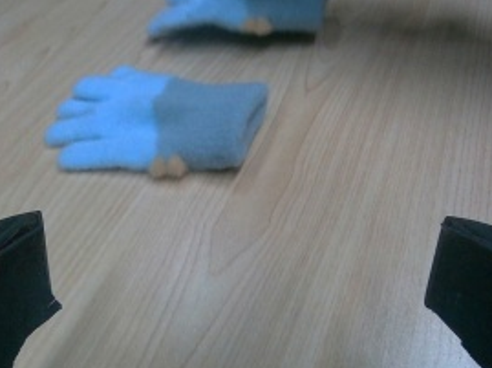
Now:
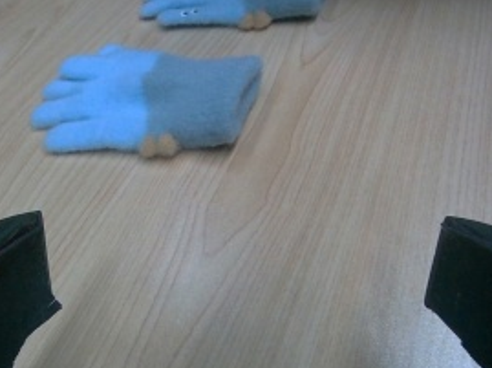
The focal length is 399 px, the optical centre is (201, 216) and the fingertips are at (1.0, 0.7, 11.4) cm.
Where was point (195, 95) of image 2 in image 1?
[203, 119]
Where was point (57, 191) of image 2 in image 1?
[70, 207]
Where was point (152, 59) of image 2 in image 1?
[163, 82]
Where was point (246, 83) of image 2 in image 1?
[252, 109]
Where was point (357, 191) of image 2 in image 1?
[356, 216]
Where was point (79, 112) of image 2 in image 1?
[92, 132]
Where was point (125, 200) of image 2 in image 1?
[134, 218]
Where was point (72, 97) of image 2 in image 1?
[85, 117]
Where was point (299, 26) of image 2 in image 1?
[303, 53]
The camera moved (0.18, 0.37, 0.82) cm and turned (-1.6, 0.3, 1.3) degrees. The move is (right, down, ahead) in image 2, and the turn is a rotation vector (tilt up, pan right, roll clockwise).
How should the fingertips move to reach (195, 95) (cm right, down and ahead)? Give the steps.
In image 1: (203, 119)
Lens distortion: small
Corrected for the turn = (203, 119) rotated by (1.6, -0.3, -1.3) degrees = (199, 107)
Parallax in y = 107 − 95 = 12 px
Pixels from centre = 107 − 216 = -109 px
Depth = (focal length × move down − pixels from centre × move ahead) / parallax = (399 × 0.37 − (-109) × 0.82) / 12 = (147.63 − (-89.38)) / 12 = 237.01 / 12 = 19.8 cm
Right of the camera = (x − centre x) × depth / focal length = (195 − 201) × 19.8 / 399 = -0.3 cm
Down from the camera = (y − centre y) × depth / focal length = (95 − 216) × 19.8 / 399 = -6.0 cm
From the fingertips = (right, down, depth) − fingertips = (-0.3, -6.0, 19.8) − (1.0, 0.7, 11.4) = (-1.3, -6.7, 8.4) cm
Between the fingers? no
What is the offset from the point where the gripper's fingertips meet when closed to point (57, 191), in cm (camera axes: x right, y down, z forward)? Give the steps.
In image 1: (70, 207)
Lens distortion: small
Corrected for the turn = (70, 207) rotated by (1.6, -0.3, -1.3) degrees = (67, 199)
Parallax in x = 67 − 57 = 10 px
Pixels from centre = 67 − 201 = -134 px
Depth = (focal length × move right − pixels from centre × move ahead) / parallax = (399 × 0.18 − (-134) × 0.82) / 10 = (71.82 − (-109.88)) / 10 = 181.7 / 10 = 18.2 cm
Right of the camera = (x − centre x) × depth / focal length = (57 − 201) × 18.2 / 399 = -6.6 cm
Down from the camera = (y − centre y) × depth / focal length = (191 − 216) × 18.2 / 399 = -1.1 cm
From the fingertips = (right, down, depth) − fingertips = (-6.6, -1.1, 18.2) − (1.0, 0.7, 11.4) = (-7.6, -1.8, 6.8) cm
Between the fingers? no
